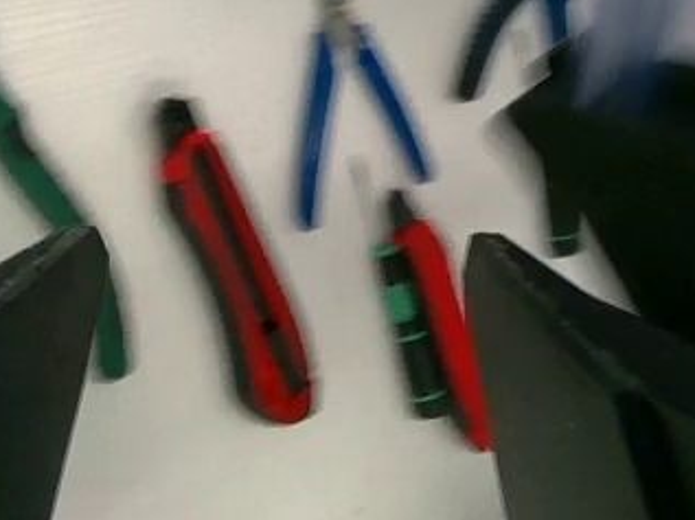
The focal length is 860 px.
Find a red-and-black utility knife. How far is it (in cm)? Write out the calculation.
Location: (209, 209)
Edge pixels: (202, 271), (263, 248)
Apparent size = √((263 - 202)² + (271 - 248)²) = 65 px
True size ≈ 2.6 cm
Depth = focal length × true size / apparent size = 860 × 2.6 / 65 = 34.4 cm
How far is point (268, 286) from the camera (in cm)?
35.3
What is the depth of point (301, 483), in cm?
39.1
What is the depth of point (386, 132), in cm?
42.0
